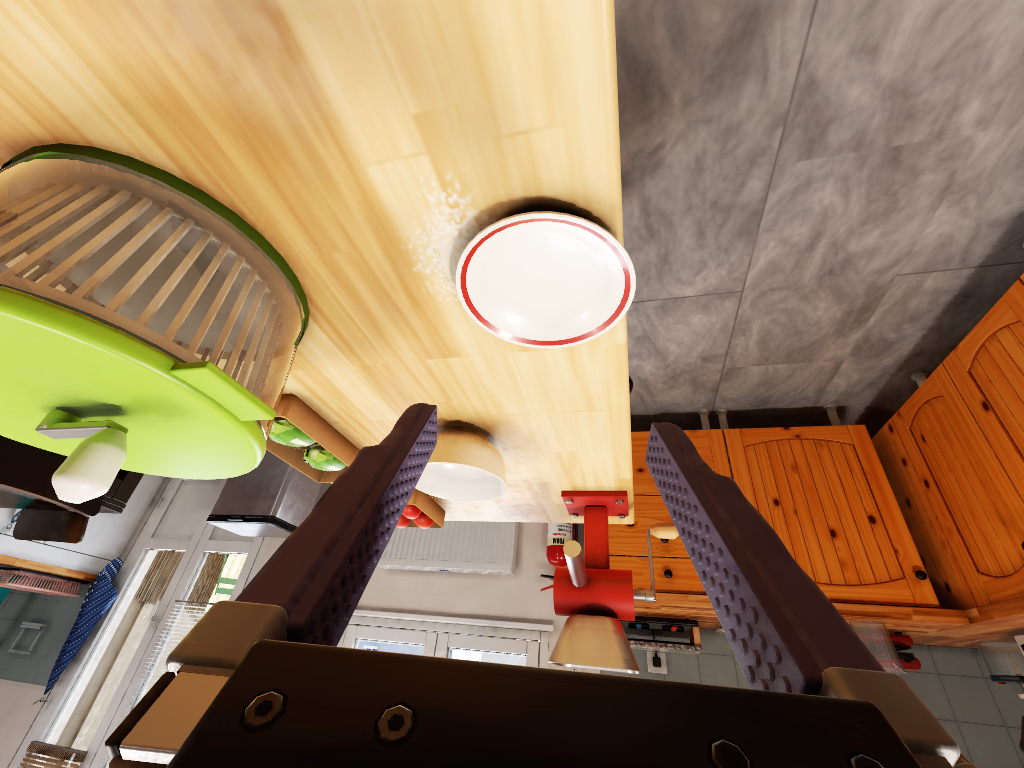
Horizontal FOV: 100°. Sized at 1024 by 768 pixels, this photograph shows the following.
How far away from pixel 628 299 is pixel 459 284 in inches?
5.28

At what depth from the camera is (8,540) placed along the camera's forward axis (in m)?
2.543

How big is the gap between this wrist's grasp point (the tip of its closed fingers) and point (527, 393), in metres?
0.333

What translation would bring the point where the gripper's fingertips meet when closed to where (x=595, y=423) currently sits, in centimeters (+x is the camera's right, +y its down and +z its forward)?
(9.4, 3.1, 37.6)

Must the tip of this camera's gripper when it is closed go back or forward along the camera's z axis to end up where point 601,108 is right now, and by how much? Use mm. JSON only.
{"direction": "forward", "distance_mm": 80}

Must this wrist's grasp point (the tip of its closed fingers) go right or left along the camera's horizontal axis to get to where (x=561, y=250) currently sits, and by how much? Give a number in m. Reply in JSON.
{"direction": "right", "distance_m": 0.026}

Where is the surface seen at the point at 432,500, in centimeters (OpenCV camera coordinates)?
(-15.4, 22.6, 83.9)

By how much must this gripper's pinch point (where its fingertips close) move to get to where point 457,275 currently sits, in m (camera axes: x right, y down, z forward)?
(-0.054, -0.103, 0.168)

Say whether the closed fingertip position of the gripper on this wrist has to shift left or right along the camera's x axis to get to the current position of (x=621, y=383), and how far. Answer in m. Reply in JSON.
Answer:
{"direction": "right", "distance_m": 0.107}

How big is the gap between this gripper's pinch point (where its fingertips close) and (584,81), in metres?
0.199

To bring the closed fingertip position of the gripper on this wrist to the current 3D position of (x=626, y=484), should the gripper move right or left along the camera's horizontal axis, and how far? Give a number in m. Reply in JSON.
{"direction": "right", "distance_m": 0.173}

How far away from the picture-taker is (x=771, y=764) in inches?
1.85

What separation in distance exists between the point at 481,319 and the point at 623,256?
131 millimetres

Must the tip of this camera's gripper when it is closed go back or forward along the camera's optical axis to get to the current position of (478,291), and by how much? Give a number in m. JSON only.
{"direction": "forward", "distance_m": 0.190}

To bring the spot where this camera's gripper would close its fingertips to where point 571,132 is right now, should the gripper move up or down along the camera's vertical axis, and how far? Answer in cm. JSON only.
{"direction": "up", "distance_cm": 17.0}

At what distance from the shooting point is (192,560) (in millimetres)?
2930

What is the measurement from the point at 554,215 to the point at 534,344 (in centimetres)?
13.5

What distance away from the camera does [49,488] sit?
126.0 centimetres

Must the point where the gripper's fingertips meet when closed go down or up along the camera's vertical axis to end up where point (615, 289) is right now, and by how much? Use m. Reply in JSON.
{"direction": "up", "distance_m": 0.093}

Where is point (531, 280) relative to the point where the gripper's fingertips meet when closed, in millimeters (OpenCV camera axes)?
(4, -103, 184)
